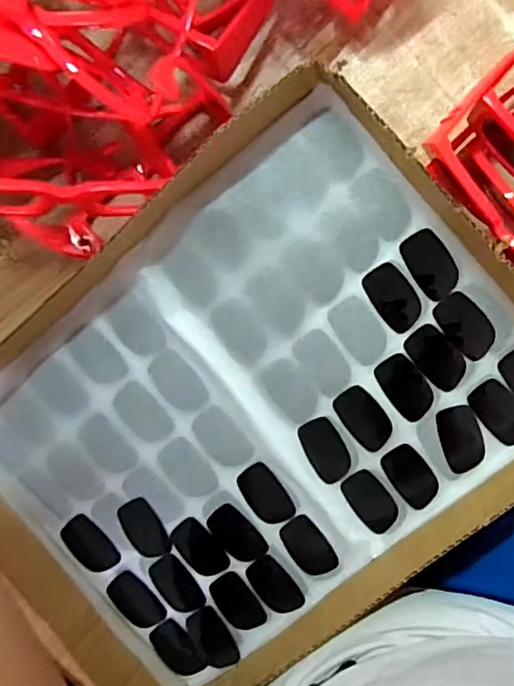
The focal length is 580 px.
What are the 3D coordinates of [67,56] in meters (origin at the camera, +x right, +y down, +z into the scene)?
(-0.106, -0.167, 0.377)

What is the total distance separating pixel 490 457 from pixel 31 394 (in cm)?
35.3

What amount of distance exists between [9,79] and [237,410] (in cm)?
27.5

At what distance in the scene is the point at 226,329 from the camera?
1.462 ft

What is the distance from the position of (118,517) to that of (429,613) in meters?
0.249

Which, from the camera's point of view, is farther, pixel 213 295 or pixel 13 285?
pixel 13 285

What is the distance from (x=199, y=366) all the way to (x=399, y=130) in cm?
22.9

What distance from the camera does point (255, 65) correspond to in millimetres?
445

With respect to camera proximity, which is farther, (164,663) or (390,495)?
(164,663)

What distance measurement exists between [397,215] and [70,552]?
0.364 m

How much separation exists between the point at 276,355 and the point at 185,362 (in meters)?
0.072

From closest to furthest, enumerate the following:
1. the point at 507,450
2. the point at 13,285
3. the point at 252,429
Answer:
the point at 507,450, the point at 252,429, the point at 13,285

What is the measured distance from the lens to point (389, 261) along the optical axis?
41.5cm

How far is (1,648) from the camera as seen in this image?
11.08 inches

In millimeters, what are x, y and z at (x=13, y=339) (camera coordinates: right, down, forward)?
(-171, 0, 461)

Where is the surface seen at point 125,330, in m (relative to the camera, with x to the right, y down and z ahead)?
(-0.094, -0.007, 0.465)

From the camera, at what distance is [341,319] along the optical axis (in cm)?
42.4

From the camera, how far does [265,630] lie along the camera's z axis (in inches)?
17.95

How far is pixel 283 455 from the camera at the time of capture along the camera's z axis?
44.2cm

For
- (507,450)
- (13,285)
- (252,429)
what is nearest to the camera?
(507,450)

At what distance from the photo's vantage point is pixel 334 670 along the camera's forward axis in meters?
0.363

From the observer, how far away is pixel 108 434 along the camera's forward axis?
0.473m

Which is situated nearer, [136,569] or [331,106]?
[331,106]
